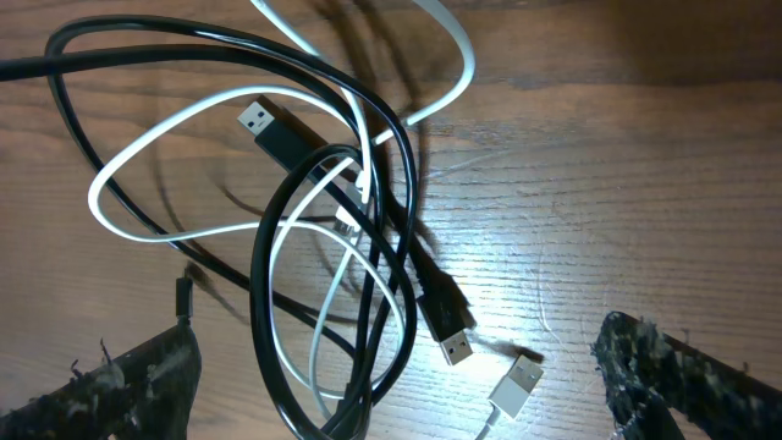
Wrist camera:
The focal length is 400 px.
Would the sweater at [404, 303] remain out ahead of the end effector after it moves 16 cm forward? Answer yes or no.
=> not in this picture
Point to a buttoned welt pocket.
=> no buttoned welt pocket in this image
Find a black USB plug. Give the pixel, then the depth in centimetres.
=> [452, 342], 18 cm
